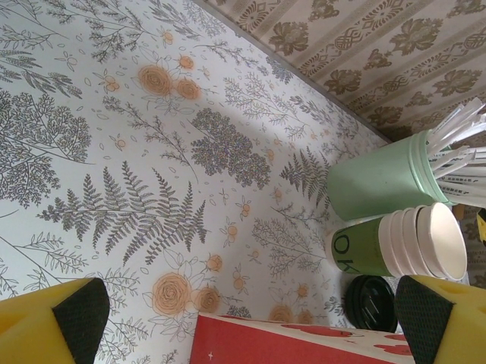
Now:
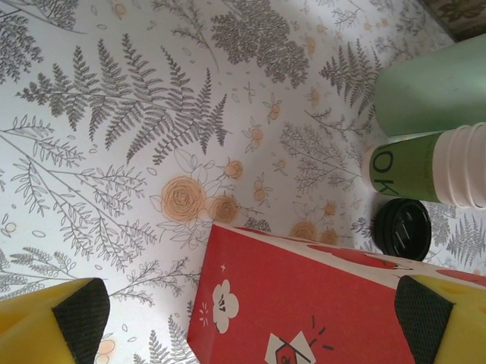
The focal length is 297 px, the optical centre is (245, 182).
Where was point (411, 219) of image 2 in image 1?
[377, 294]
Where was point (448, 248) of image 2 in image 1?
hidden
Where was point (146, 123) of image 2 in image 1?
[140, 230]
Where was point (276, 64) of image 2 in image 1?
[243, 172]
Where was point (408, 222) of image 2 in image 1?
[376, 297]
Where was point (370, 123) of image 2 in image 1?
[327, 212]
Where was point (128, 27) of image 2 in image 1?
[127, 156]
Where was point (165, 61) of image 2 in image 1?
[155, 178]
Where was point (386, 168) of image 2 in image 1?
[345, 250]
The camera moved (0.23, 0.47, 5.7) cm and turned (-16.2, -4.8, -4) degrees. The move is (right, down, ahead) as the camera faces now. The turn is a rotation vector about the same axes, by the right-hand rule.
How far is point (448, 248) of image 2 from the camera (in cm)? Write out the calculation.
In image 1: hidden, so can't triangulate
Depth: about 51.2 cm
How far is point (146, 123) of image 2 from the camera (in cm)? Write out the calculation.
In image 1: (140, 230)
Lens distortion: small
Corrected for the turn = (140, 230) rotated by (16.2, 4.8, 4) degrees = (167, 139)
Disparity in x = 167 - 146 = 21 px
Pixels from centre = 167 - 245 = -78 px
Depth = (focal length * move right - pixels from centre * move ahead) / disparity = (297 * 0.23 - (-78) * 5.7) / 21 = (68.31 - (-444.6)) / 21 = 512.91 / 21 = 24.4 cm
